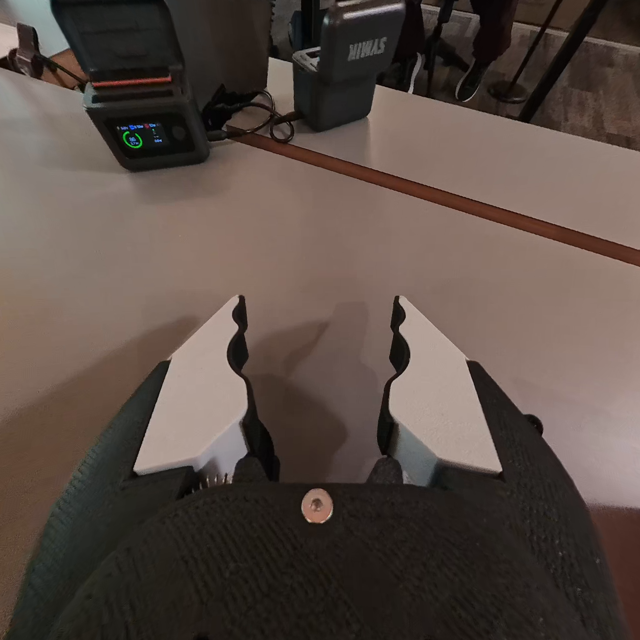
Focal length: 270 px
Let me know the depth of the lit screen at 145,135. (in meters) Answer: It's 0.212 meters away.
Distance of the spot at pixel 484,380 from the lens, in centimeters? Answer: The camera is 8.2 centimeters from the spot at pixel 484,380.
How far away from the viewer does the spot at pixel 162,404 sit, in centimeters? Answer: Its depth is about 7.5 centimeters.
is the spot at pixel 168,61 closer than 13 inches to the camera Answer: yes
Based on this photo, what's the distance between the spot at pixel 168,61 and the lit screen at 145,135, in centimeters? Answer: 6.6 centimeters
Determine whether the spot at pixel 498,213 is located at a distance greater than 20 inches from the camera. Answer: no
